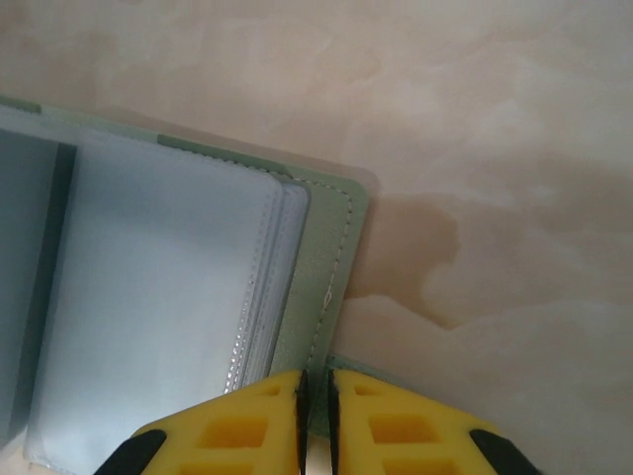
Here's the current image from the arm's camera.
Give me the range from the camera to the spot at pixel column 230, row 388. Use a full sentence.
The estimated depth of the spot at pixel column 230, row 388 from the camera is 9.9 cm.
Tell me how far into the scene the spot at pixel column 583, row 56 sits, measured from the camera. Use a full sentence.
The spot at pixel column 583, row 56 has a depth from the camera of 7.7 cm.
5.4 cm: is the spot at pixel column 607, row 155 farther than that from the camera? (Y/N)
Y
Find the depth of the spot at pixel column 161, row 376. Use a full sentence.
The range from the camera to the spot at pixel column 161, row 376 is 10.3 cm.
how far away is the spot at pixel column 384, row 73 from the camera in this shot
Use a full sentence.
The spot at pixel column 384, row 73 sits 8.9 cm from the camera.
